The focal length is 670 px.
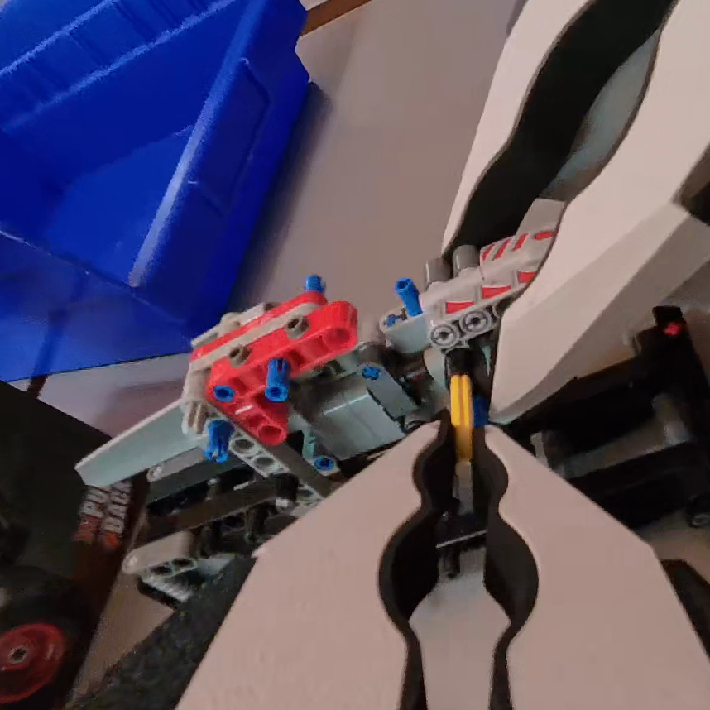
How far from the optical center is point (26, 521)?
0.279m

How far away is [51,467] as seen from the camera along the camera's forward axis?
0.292 metres

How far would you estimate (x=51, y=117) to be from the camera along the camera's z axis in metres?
0.554

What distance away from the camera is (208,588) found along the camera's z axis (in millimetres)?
90

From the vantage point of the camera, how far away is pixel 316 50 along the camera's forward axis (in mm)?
463

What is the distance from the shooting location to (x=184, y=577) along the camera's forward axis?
192 mm

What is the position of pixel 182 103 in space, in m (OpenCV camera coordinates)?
(-0.103, -0.146, 0.498)

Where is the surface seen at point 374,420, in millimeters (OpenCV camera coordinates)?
(6, 21, 184)

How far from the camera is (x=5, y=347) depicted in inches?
16.72

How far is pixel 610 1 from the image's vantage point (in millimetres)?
141

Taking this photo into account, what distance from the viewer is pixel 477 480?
0.120 metres
